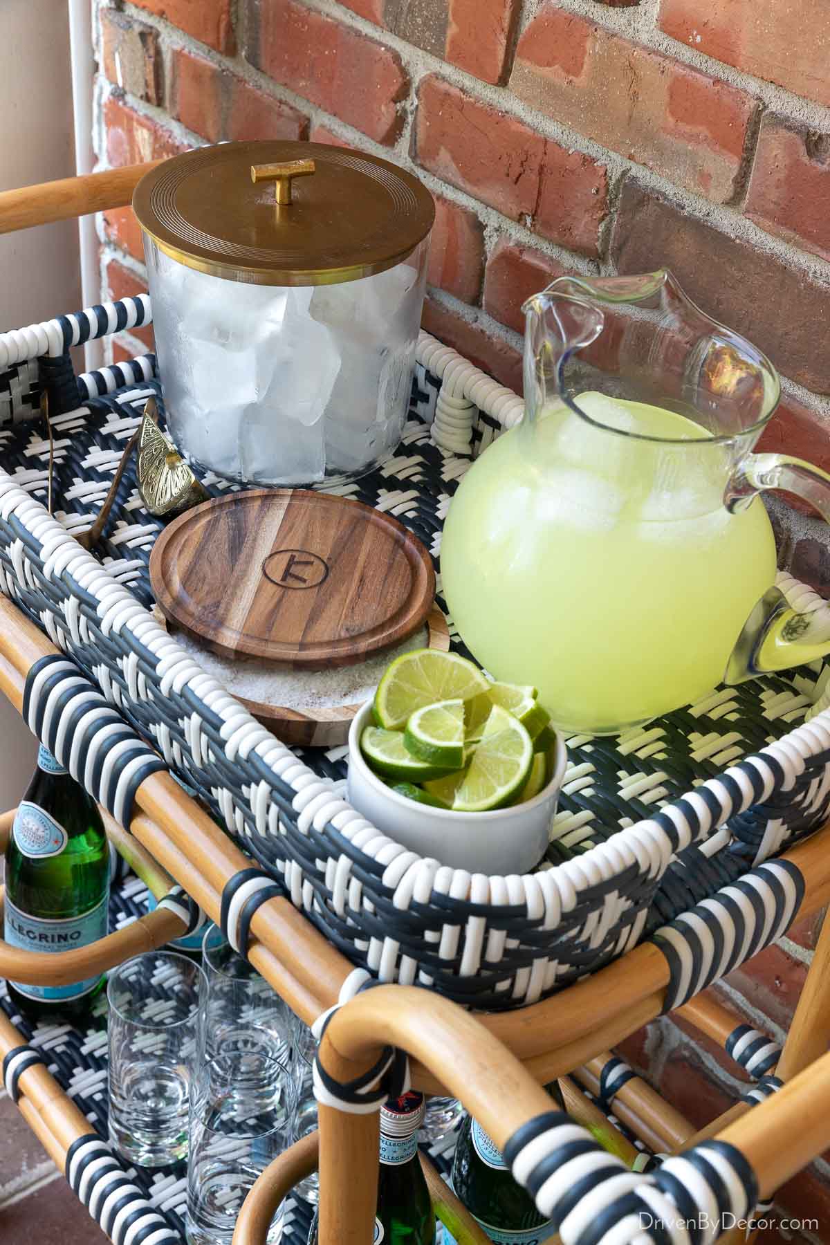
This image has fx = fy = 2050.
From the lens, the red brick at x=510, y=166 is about 131 cm away.
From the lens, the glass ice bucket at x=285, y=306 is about 117 cm away.
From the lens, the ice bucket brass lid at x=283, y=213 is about 119 cm away.
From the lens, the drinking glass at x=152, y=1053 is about 136 cm away.
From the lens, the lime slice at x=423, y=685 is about 102 cm away.
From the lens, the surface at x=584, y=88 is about 124 cm away.
